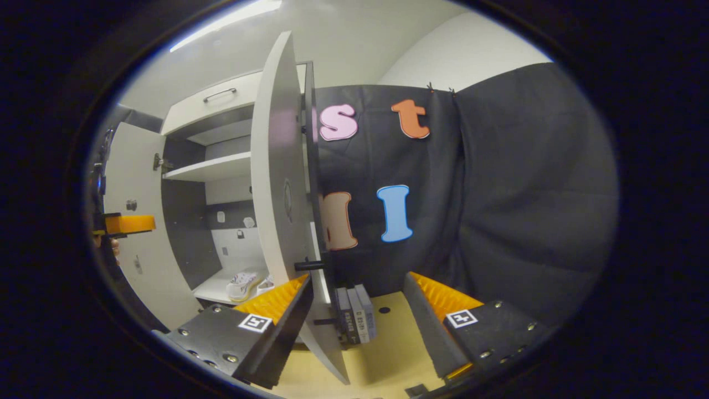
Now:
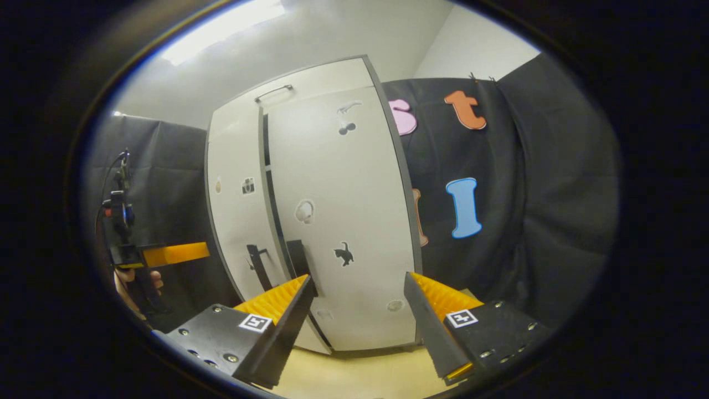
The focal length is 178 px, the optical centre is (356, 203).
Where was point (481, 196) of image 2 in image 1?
[413, 203]
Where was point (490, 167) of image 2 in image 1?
[426, 175]
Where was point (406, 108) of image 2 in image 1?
[351, 114]
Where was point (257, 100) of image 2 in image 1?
[205, 100]
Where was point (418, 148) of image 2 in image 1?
[354, 153]
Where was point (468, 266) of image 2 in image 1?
[399, 270]
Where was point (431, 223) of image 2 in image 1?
[361, 226]
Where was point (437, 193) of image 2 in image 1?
[368, 197]
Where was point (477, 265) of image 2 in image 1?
[408, 270]
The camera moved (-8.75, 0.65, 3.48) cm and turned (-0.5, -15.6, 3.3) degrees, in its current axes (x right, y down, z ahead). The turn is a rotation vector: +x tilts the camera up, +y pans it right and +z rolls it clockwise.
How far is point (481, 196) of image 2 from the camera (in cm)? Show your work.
Match in image 1: (413, 203)
Lens distortion: too large to triangulate
Depth ≈ 60.2 cm
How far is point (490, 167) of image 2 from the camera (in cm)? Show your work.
Match in image 1: (426, 175)
Lens distortion: too large to triangulate
Depth ≈ 57.6 cm
